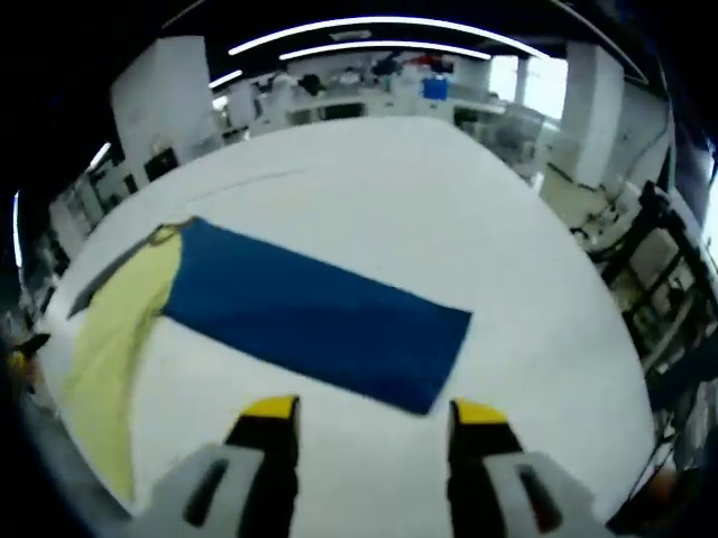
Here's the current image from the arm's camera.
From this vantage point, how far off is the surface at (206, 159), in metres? 0.720 metres.
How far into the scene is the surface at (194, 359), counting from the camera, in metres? 0.164 metres.
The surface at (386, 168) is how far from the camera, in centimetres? 37.5 centimetres.
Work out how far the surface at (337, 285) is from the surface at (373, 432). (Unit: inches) 5.0 inches.
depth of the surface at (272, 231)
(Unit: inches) 10.8 inches.
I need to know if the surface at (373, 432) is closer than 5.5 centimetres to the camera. No.
